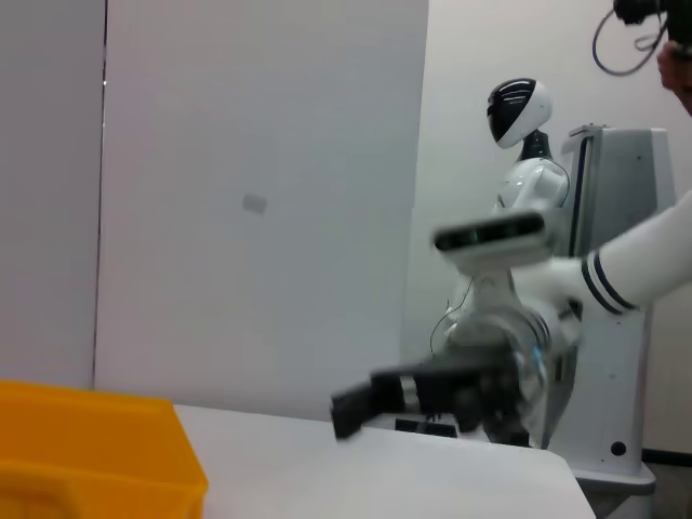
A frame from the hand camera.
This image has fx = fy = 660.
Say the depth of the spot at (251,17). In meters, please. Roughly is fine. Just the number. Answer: 0.8
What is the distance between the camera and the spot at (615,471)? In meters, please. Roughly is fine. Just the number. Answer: 2.0
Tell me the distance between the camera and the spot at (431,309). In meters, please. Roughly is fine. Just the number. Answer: 2.7
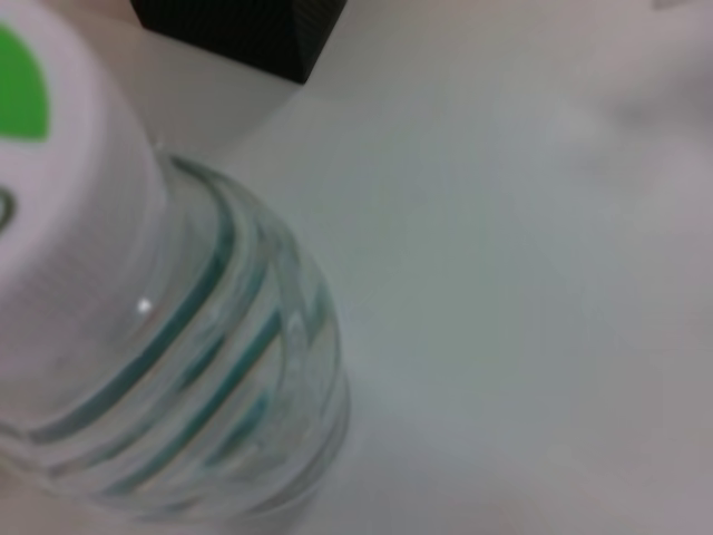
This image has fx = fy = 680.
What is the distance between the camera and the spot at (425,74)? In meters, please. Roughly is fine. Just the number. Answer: 0.3
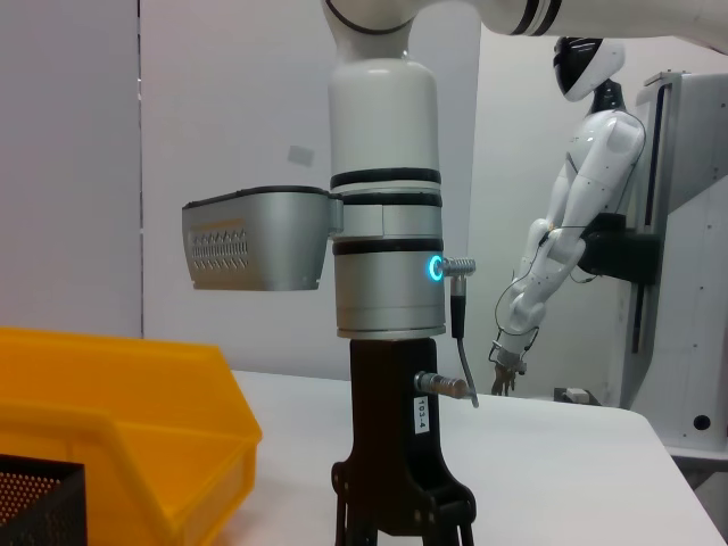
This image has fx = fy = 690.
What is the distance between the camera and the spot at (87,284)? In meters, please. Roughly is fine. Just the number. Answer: 0.8
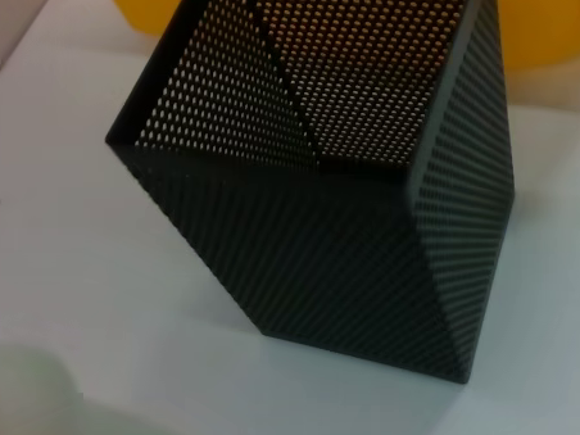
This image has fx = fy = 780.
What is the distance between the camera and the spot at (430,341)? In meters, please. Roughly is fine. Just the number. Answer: 0.2
